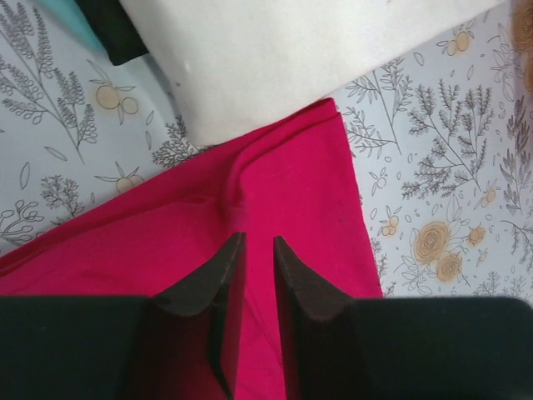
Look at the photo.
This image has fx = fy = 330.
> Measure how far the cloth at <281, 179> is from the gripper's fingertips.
around 0.066 metres
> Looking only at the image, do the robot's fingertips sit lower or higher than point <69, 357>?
higher
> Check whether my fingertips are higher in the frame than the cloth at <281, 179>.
no
